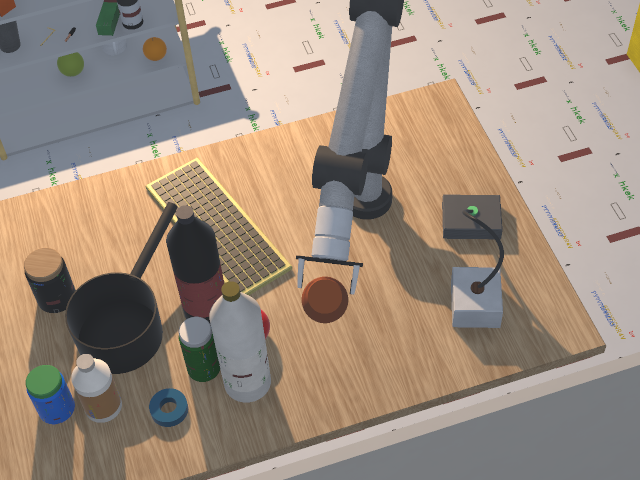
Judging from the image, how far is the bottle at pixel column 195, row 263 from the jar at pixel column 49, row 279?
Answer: 0.31 m
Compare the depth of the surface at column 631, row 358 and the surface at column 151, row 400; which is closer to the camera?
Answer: the surface at column 631, row 358
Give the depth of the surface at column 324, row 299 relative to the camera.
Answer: 1.92 m
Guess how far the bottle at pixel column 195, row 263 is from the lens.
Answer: 1.97 m
